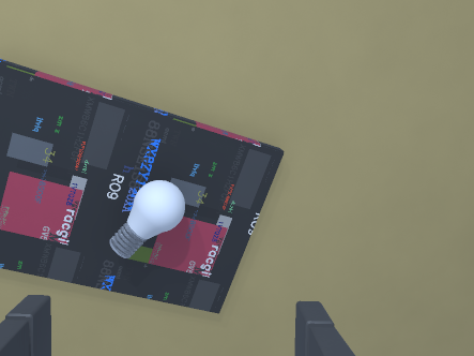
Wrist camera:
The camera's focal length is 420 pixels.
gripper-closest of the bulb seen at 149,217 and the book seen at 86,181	the bulb
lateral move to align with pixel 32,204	3.8 in left
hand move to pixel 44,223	3.6 in left, then 0.3 in up, then 5.0 in forward
